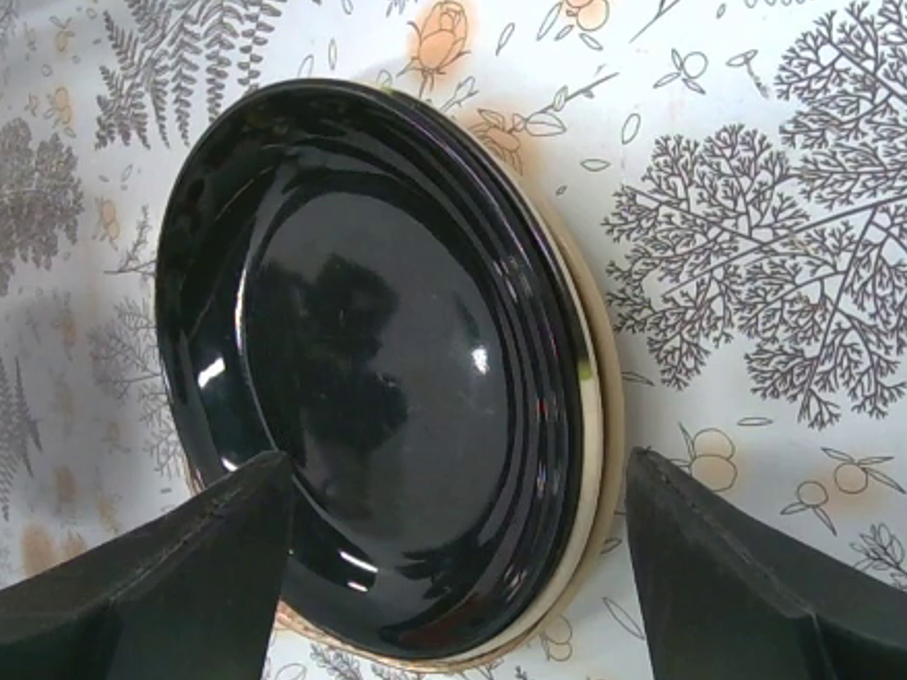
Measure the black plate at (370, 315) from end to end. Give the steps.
Physical span ≈ 14.1 cm
Edges: (211, 129), (538, 591)
Apparent span = √((538 - 211)² + (591 - 129)²) = 566 px
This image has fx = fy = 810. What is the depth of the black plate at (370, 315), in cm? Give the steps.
Depth = focal length · physical span / apparent span = 810 · 14.1 / 566 = 20.2 cm
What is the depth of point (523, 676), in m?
0.230
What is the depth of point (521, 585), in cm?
18.2
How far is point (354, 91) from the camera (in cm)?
17.7
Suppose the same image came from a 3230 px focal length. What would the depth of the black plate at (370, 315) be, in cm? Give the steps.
Depth = focal length · physical span / apparent span = 3230 · 14.1 / 566 = 80.5 cm
